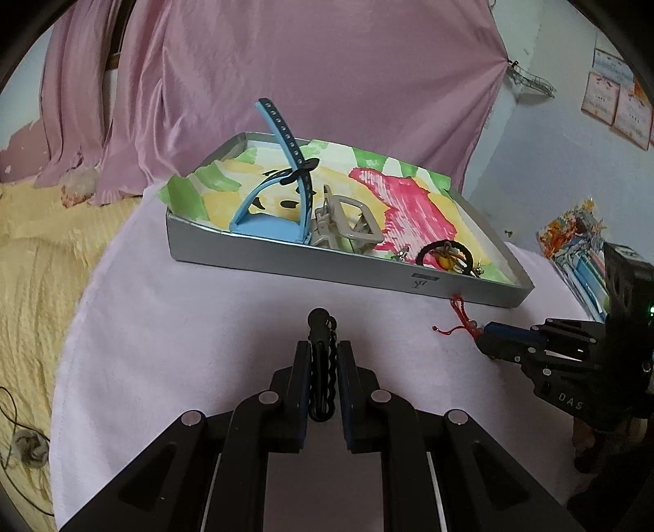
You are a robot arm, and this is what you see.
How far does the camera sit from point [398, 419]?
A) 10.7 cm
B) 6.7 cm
B)
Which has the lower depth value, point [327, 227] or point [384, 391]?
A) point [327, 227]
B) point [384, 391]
B)
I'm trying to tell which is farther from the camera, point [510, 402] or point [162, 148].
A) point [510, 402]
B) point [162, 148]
B)
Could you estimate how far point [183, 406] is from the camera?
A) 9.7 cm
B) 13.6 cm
A)
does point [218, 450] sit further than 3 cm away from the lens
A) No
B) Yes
B)
